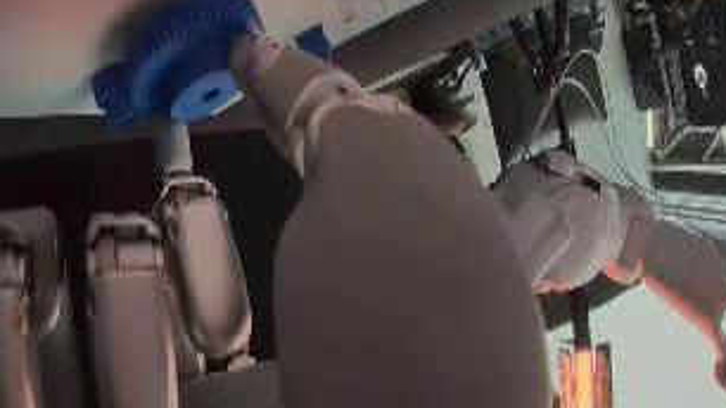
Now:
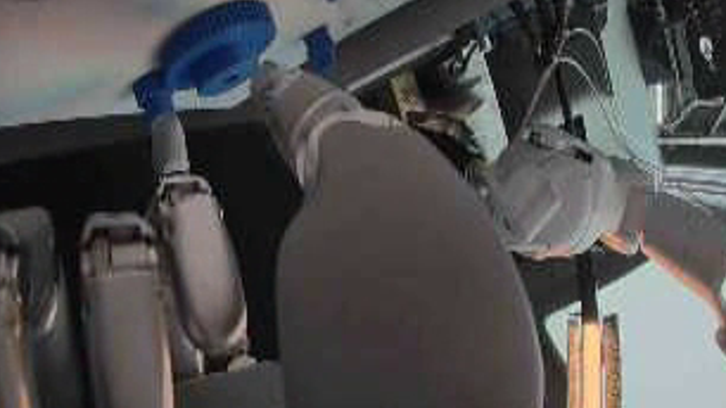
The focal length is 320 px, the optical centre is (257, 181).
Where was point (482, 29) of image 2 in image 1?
[479, 48]
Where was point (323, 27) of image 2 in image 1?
[319, 26]
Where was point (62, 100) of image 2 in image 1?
[7, 95]
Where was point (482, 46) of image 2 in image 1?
[477, 65]
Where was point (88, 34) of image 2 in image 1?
[22, 12]
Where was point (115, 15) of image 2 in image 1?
out of view
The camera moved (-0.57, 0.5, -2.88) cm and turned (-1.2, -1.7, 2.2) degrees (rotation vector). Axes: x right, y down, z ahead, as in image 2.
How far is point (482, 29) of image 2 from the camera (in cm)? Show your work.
In image 1: (479, 48)
Lens distortion: too large to triangulate
Depth by eye: about 98.8 cm
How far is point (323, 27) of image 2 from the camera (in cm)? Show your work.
In image 1: (319, 26)
Lens distortion: too large to triangulate
Depth by eye: about 21.6 cm
